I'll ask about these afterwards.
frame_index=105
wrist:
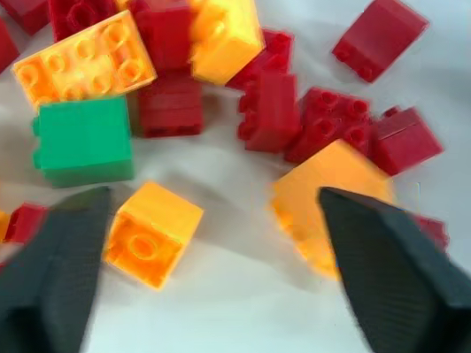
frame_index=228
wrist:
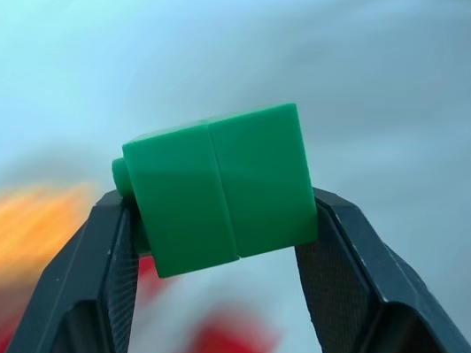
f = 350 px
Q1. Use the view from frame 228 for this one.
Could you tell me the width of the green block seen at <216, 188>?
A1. Best guess: 3.9 cm.

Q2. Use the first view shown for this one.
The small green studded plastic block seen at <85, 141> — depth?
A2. About 13.8 cm from the camera.

